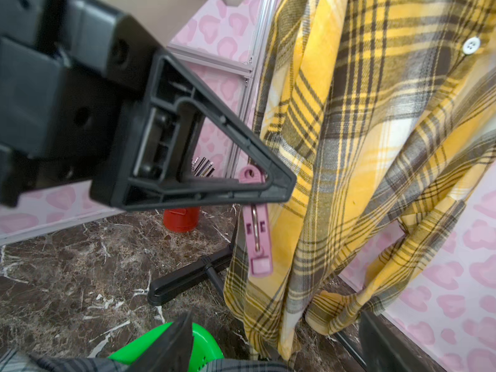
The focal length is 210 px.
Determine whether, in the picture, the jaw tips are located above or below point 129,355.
The jaw tips appear above point 129,355 in the picture.
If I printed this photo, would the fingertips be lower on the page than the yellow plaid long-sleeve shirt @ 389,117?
Yes.
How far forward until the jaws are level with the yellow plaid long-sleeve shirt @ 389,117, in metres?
Close to 0.149 m.
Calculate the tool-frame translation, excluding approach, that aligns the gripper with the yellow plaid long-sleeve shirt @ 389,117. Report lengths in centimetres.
Shift 10.9 cm right and 5.1 cm up.
